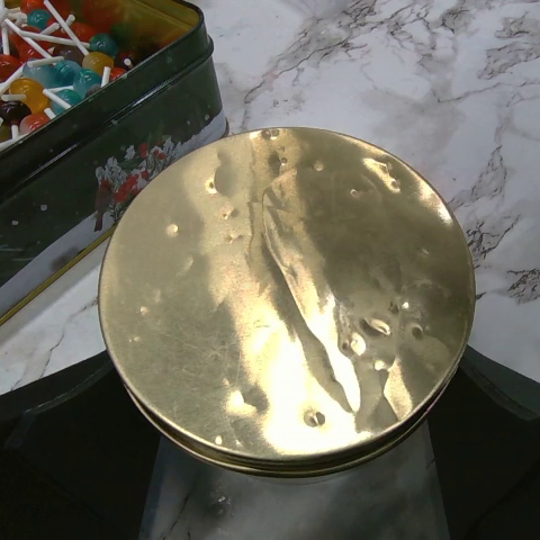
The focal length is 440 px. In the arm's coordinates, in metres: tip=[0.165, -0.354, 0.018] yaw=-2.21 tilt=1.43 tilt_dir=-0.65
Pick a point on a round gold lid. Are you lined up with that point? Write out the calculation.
Round gold lid: pixel (290, 293)
Going straight down, the gripper lands at: (295, 331)
Gap right in the image ≈ 0.001 m
Gap up in the image ≈ -0.018 m, after correcting for the viewing angle (in raw pixels, the point is above the landing spot)
Image right, in the arm's axes = (cos(yaw), sin(yaw)) = (cos(-2.21), sin(-2.21)) = (-0.597, -0.803)
Image up, in the arm's axes = (-sin(yaw), cos(yaw)) = (0.803, -0.597)
Move = gap right · image right + gap up · image up = 0.001 · (-0.597, -0.803) + (-0.018) · (0.803, -0.597) = (-0.015, 0.010) m
Target = tip + move = (0.165, -0.354) + (-0.015, 0.010) = (0.150, -0.344) m
Distance to move = √((-0.015)² + 0.010²) = 0.018 m
Lined up (within 0.02 m)? 0.018 < 0.02, so yes
